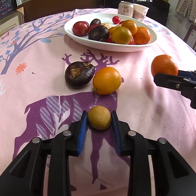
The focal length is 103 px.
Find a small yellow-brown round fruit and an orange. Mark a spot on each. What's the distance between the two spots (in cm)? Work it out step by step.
Small yellow-brown round fruit: pixel (99, 120), depth ≈ 10.6 cm
Orange: pixel (164, 64), depth ≈ 11.6 cm
Difference in the image plane ≈ 11.0 cm
Depth difference = 11.6 - 10.6 = 1.0 cm
Distance = sqrt(difference in the image plane^2 + depth difference^2) = sqrt(11.0^2 + 1.0^2) = 11.0 cm
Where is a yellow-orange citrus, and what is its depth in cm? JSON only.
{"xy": [106, 80], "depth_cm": 12.5}
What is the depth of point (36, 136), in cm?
10.7
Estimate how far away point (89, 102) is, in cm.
14.0
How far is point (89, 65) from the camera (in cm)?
15.0
